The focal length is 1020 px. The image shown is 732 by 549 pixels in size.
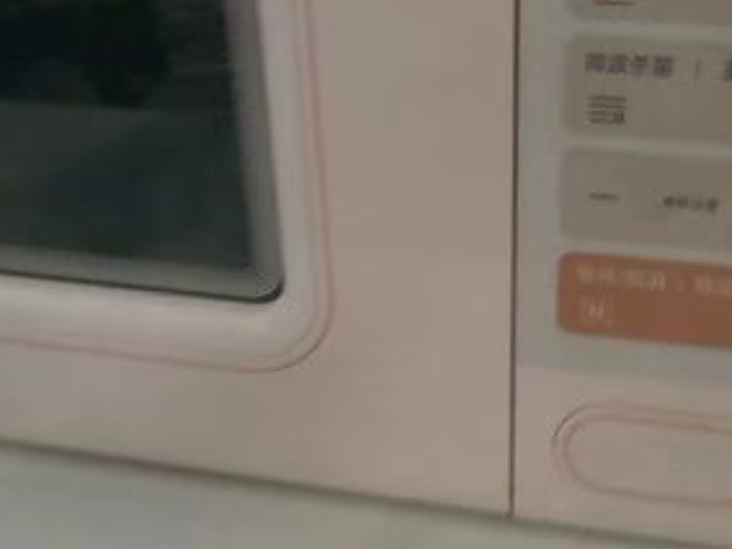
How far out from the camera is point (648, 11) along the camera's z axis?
20.8 centimetres

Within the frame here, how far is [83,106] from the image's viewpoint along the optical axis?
27.2 cm

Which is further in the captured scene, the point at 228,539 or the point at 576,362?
the point at 228,539

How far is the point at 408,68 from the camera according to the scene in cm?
23.3

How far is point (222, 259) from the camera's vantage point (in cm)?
28.1

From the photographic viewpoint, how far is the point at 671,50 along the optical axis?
210 mm

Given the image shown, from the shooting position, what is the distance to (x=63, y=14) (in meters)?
0.26

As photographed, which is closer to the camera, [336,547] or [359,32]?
[359,32]

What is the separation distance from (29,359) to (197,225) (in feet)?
0.24

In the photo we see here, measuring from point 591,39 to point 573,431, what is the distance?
104mm

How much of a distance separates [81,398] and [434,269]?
0.401ft

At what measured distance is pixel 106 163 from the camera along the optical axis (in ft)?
0.91

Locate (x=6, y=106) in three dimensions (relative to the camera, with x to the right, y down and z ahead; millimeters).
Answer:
(-93, -44, 279)

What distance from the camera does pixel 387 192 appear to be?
0.25m

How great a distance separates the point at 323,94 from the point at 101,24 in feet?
0.20

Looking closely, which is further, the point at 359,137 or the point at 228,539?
the point at 228,539

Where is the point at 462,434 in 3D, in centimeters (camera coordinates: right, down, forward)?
(2.7, 4.3, 27.6)

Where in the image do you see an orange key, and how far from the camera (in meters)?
(686, 305), 0.236 meters
